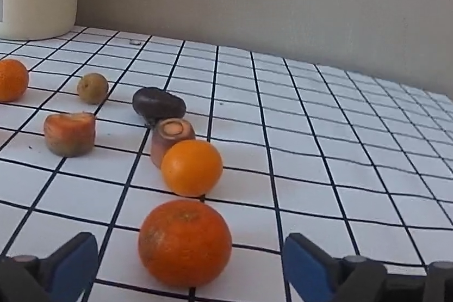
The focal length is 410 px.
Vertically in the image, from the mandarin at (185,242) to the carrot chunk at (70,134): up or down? up
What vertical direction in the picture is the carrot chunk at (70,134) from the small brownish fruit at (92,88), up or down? down
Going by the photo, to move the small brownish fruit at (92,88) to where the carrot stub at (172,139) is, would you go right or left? right
